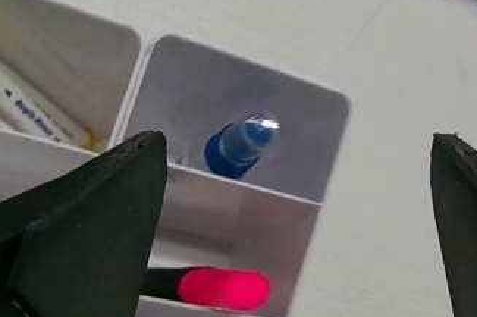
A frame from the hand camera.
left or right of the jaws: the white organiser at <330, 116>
right
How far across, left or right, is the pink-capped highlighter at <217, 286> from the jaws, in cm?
left 3.6cm
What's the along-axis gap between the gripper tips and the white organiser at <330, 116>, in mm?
77mm
